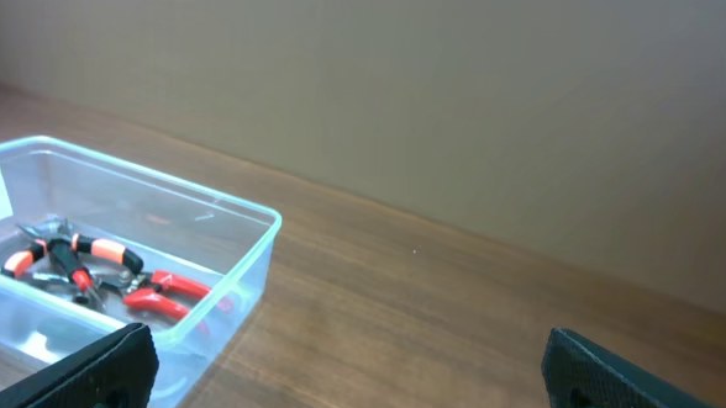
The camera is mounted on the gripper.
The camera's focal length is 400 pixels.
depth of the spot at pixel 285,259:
19 inches.
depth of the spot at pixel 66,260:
15 inches.
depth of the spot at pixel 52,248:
16 inches.
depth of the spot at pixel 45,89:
31 inches.
